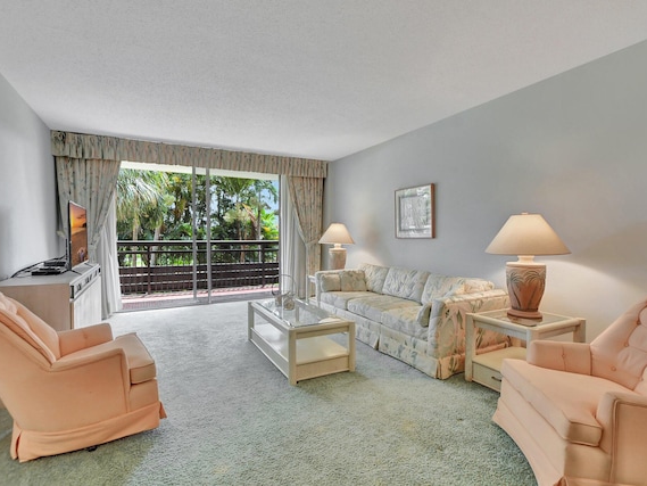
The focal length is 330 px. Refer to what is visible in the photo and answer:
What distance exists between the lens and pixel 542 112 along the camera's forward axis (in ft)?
9.35

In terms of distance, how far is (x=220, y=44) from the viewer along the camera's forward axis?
88.6 inches

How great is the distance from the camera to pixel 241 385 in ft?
8.37

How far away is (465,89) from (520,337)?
82.7 inches

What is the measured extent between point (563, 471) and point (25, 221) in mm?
4371

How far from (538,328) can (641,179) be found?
1232 mm

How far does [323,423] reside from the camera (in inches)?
80.6

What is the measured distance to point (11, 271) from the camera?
9.08 ft

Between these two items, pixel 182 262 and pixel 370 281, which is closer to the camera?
pixel 370 281

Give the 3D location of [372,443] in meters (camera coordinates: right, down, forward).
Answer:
(0.27, 1.11, 1.86)

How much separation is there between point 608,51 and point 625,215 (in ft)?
3.82

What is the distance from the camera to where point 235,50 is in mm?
2324

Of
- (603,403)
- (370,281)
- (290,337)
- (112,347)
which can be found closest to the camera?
(603,403)

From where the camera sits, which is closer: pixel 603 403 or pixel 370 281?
pixel 603 403

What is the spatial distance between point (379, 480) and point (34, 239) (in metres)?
3.87

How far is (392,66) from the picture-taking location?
255 cm

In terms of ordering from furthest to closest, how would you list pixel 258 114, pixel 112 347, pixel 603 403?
pixel 258 114
pixel 112 347
pixel 603 403

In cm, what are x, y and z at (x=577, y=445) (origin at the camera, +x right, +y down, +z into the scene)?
(102, 82, 137)

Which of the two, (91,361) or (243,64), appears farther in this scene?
(243,64)

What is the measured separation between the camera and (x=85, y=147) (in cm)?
428

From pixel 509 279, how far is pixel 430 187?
1635 mm

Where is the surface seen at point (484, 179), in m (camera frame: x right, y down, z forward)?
(1.60, -0.63, 3.34)

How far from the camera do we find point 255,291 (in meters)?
6.44
